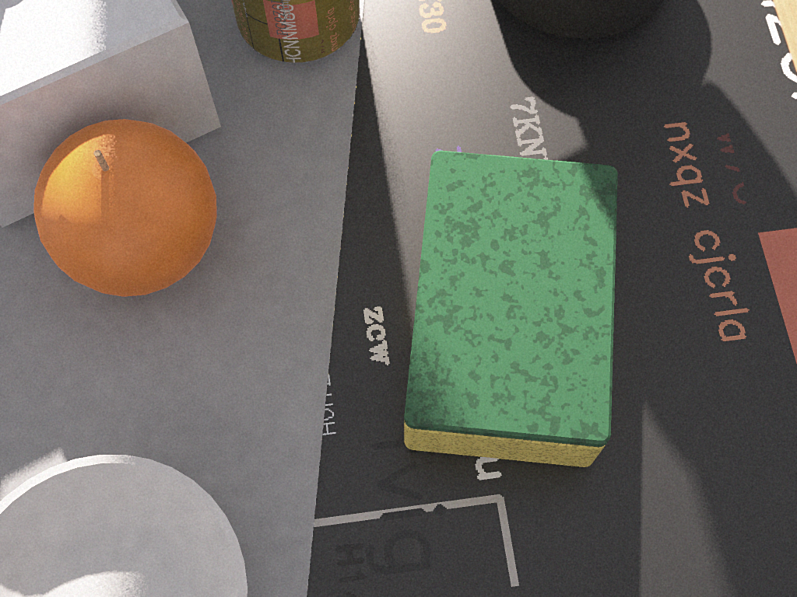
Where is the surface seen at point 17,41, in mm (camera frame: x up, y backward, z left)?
(89, -355, 131)

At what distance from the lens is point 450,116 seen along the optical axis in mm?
428

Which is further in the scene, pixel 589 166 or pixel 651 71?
pixel 651 71

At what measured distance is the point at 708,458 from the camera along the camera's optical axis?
37.3 cm

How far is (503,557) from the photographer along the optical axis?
0.36 m

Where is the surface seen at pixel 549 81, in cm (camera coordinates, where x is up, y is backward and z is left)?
(9.2, -43.5, -6.4)

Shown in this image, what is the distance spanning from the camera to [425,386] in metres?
0.35

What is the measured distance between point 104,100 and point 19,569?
167 millimetres

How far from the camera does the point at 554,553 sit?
0.36m

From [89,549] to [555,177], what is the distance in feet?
0.69

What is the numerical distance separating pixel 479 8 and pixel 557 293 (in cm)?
15.5

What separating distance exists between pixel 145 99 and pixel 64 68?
0.128 ft

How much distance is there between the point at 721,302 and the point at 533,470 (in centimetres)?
10.0

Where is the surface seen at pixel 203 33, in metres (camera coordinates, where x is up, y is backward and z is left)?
(0.114, -0.444, 0.084)

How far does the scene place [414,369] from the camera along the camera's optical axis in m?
0.35

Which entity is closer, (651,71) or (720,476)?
(720,476)

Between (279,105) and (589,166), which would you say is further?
(279,105)

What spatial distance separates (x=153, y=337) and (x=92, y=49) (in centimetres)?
10.8

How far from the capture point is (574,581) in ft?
1.17

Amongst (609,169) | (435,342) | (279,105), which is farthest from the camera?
(279,105)

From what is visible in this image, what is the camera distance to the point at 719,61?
43.8cm

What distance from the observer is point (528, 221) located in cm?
36.9

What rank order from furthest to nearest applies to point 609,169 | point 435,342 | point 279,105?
point 279,105, point 609,169, point 435,342
